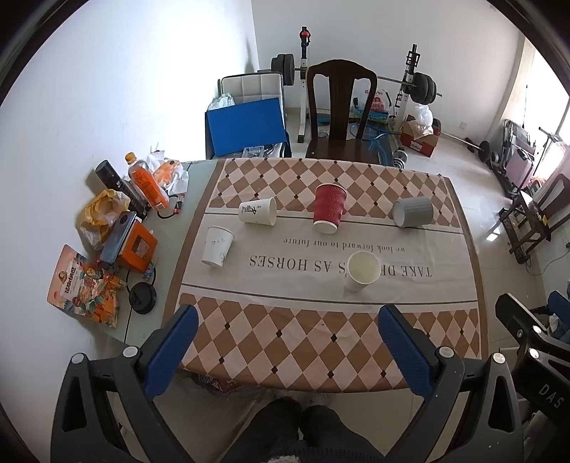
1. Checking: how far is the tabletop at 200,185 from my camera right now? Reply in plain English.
From the lens, the tabletop at 200,185 is about 696 millimeters away.
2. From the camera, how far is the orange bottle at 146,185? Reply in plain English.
Looking through the camera, the orange bottle at 146,185 is about 544 millimeters away.
